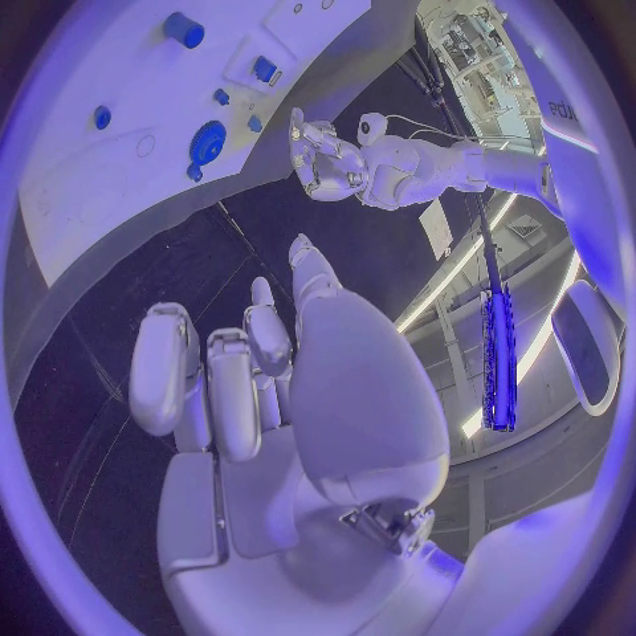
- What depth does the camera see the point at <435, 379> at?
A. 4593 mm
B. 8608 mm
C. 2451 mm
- C
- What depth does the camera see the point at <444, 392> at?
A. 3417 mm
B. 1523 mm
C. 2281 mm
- C
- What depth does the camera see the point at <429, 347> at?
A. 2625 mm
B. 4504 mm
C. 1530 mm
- A
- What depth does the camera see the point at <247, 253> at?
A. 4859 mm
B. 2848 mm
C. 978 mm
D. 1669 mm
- C
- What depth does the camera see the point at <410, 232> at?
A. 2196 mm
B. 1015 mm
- B
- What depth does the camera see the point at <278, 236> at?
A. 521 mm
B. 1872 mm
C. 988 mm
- C
